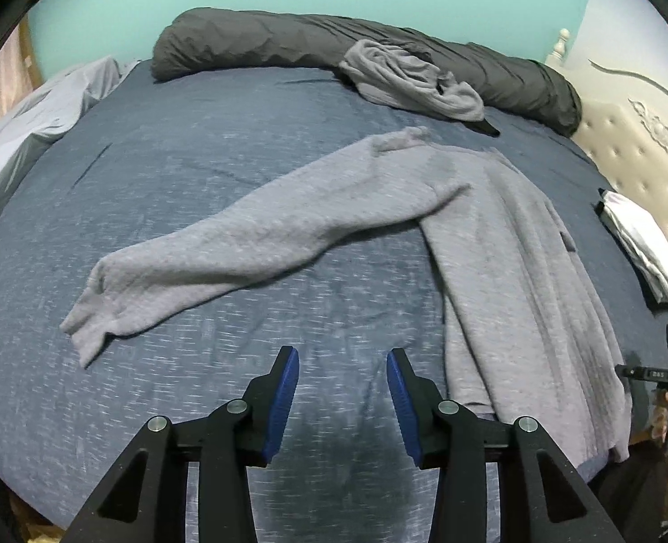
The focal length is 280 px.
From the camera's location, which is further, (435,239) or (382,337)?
(435,239)

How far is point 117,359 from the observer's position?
7.53 inches

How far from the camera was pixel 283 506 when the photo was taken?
0.506 feet

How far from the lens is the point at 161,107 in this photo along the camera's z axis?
0.476 metres

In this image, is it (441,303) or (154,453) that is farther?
(441,303)

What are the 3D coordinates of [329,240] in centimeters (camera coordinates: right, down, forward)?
(-0.5, -3.4, 30.6)

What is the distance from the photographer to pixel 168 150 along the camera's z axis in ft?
1.232

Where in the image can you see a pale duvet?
(49, 105)

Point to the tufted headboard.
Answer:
(631, 153)

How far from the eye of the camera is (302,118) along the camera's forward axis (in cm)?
47.2

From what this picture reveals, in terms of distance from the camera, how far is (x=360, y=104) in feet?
1.835

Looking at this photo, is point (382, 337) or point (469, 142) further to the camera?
point (469, 142)

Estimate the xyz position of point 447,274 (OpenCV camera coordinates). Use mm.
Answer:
(131, 3, 302)

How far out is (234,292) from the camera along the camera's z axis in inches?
10.14

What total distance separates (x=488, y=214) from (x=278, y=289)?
337 millimetres

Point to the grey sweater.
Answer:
(511, 266)

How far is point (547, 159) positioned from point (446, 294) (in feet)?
2.434

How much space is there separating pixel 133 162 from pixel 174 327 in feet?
1.088

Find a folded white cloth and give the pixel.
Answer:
[645,248]

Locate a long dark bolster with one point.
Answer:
(295, 41)

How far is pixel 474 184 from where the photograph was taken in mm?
420

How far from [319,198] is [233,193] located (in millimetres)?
112
